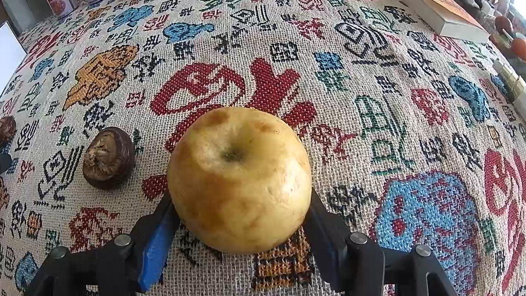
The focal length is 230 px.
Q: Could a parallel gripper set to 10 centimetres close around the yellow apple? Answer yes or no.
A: yes
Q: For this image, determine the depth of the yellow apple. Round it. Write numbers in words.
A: eight centimetres
